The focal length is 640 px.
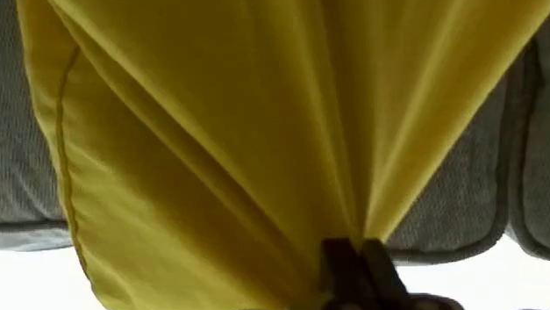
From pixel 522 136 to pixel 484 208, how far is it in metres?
0.048

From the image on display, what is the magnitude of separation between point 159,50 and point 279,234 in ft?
0.192

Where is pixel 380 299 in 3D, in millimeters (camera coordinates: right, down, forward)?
(22, 30, 134)

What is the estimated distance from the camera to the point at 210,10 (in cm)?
17.3

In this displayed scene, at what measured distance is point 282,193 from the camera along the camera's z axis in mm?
171

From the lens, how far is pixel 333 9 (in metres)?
0.172

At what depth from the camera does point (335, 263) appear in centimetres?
15.3

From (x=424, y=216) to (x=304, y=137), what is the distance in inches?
9.91

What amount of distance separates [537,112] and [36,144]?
12.63 inches

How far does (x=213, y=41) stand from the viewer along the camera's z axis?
0.567ft

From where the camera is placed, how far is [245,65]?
17.3 centimetres

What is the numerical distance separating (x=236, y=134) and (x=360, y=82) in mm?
35

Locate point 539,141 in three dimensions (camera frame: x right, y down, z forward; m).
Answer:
(0.155, -0.007, 0.389)

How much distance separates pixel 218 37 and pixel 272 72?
0.017m

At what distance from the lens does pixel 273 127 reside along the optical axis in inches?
6.77

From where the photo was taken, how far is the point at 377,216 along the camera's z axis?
0.172 metres

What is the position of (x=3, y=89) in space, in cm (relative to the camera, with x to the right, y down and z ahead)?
(-18.0, -4.4, 42.2)

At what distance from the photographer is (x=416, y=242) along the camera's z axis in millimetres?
415
